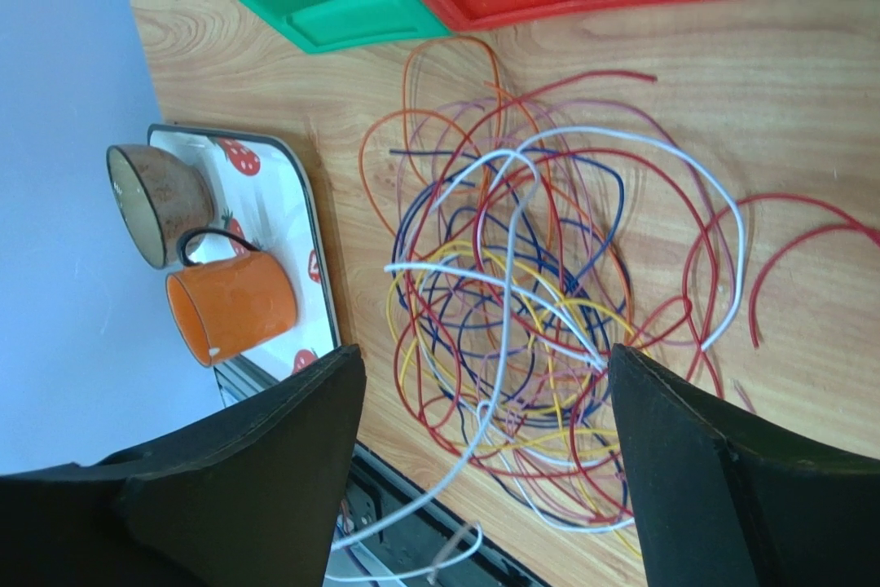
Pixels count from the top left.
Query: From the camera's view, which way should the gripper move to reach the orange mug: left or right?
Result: left
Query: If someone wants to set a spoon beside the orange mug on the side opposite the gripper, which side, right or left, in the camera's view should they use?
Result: left
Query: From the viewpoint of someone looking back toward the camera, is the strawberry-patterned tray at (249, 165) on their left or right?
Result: right
